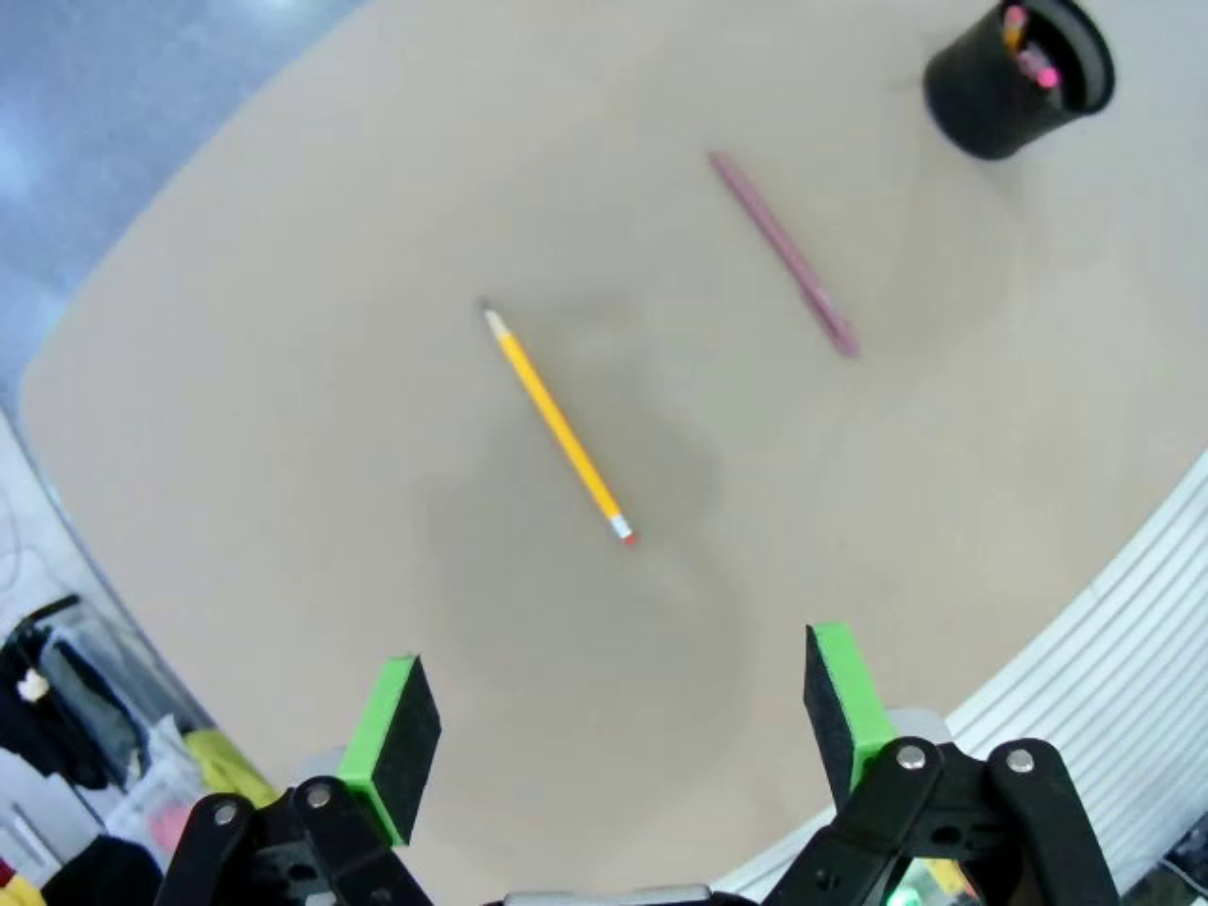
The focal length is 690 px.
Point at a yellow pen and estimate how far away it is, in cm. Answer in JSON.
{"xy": [557, 425], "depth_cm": 37.4}
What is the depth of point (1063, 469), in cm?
38.5
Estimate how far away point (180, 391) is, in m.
0.377
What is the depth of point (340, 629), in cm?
39.7
